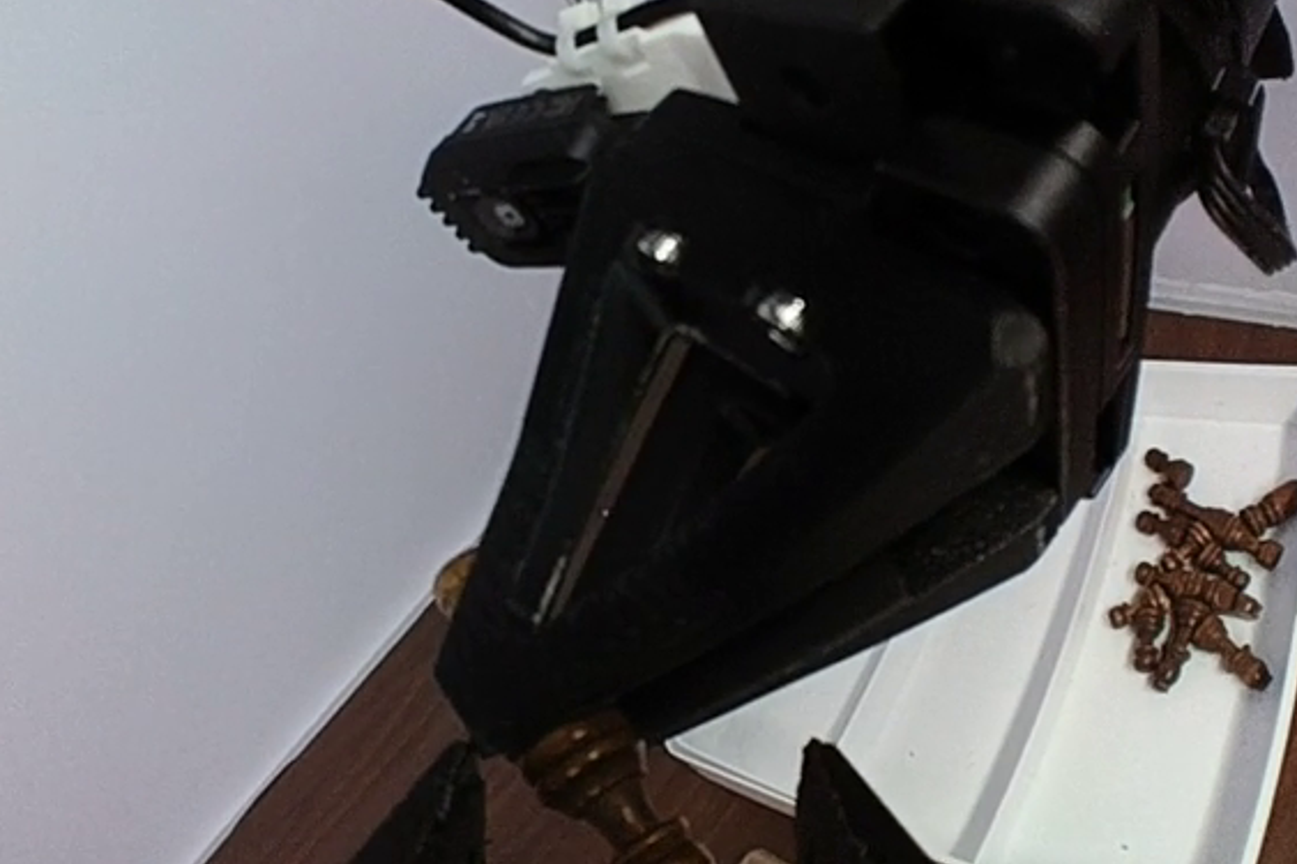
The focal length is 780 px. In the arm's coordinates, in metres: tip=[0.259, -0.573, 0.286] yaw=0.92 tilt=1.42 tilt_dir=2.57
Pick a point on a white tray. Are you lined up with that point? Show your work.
White tray: at (1056, 782)
Going straight down, the gripper lands at: (641, 782)
Offset right in the image ≈ 0.060 m
Offset up in the image ≈ 0.080 m
Image right, in the arm's axes = (cos(yaw), sin(yaw)) = (cos(0.92), sin(0.92)) = (0.606, 0.796)
Image up, in the arm's axes = (-sin(yaw), cos(yaw)) = (-0.796, 0.606)
Move = offset right · image right + offset up · image up = 0.060 · (0.606, 0.796) + 0.080 · (-0.796, 0.606) = (-0.027, 0.096) m
Goal = tip + move = (0.259, -0.573) + (-0.027, 0.096) = (0.232, -0.477) m
Length of the move = √((-0.027)² + 0.096²) = 0.100 m
Lined up (within 0.02 m)? 0.100 ≥ 0.02, so no
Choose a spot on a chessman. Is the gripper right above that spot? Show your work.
Chessman: at (1194, 588)
Going straight down, the gripper lands at: (641, 782)
Offset right in the image ≈ 0.151 m
Offset up in the image ≈ 0.132 m
Image right, in the arm's axes = (cos(yaw), sin(yaw)) = (cos(0.92), sin(0.92)) = (0.606, 0.796)
Image up, in the arm's axes = (-sin(yaw), cos(yaw)) = (-0.796, 0.606)
Move = offset right · image right + offset up · image up = 0.151 · (0.606, 0.796) + 0.132 · (-0.796, 0.606) = (-0.014, 0.200) m
Goal = tip + move = (0.259, -0.573) + (-0.014, 0.200) = (0.245, -0.373) m
Length of the move = √((-0.014)² + 0.200²) = 0.200 m
Lined up (within 0.02 m)? 0.200 ≥ 0.02, so no
